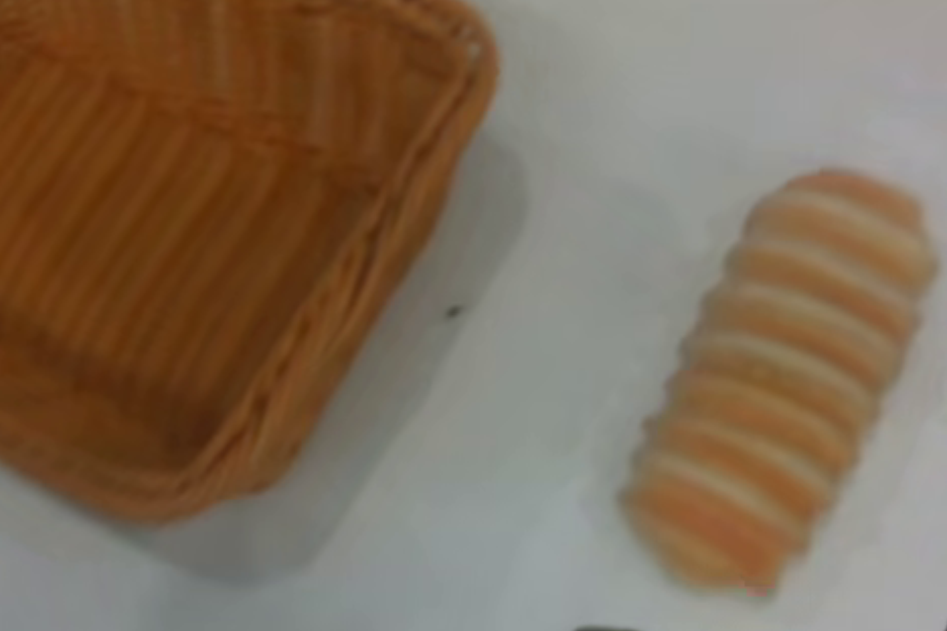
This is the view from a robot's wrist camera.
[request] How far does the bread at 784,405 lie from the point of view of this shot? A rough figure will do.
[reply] Approximately 38 cm.
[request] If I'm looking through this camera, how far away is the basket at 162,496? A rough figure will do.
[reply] The depth is 37 cm.
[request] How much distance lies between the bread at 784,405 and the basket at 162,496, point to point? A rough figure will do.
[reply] It's about 19 cm.
